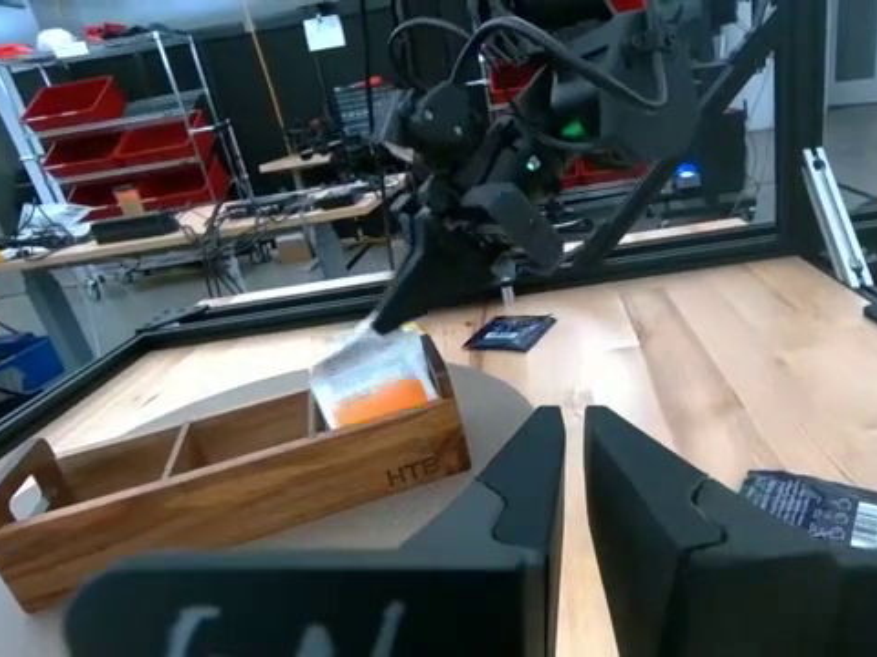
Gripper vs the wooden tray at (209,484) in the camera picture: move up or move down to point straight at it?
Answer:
Down
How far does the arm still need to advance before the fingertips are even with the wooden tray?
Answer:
~16.7 centimetres
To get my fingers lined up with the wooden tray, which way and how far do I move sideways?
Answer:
Left: 17.4 centimetres
